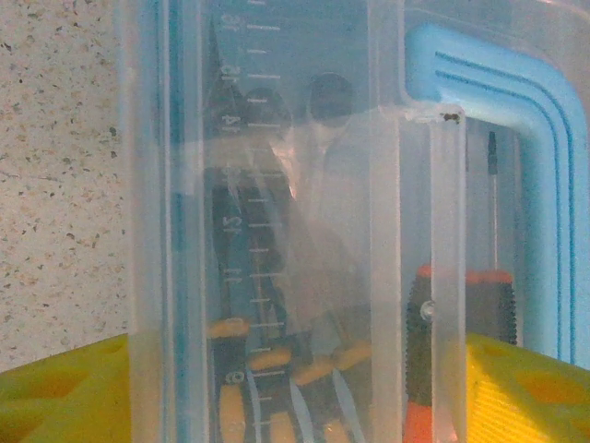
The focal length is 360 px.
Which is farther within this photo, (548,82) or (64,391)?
(548,82)

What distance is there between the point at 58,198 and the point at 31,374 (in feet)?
0.435

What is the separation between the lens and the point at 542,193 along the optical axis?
0.093 meters

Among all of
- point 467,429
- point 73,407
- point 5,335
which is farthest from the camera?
point 5,335

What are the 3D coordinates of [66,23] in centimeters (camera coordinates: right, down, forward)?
(-11.4, -9.8, 17.7)

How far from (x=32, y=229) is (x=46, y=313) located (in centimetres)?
4.2

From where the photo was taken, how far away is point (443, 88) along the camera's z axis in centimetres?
8.3

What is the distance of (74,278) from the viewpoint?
0.179 metres

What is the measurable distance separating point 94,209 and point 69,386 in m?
0.133

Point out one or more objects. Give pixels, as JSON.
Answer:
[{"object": "screwdriver", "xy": [419, 369]}]

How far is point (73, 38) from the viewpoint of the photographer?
17.7 centimetres

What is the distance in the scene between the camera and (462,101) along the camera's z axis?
3.34 inches

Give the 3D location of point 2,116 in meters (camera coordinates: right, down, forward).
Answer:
(-0.141, -0.050, 0.172)

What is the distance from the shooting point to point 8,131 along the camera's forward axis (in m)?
0.172

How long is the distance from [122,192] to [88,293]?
0.176 ft

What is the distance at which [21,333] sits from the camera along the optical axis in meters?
0.175

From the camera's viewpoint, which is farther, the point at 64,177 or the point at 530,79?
the point at 64,177

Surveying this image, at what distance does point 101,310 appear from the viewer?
18.2 centimetres
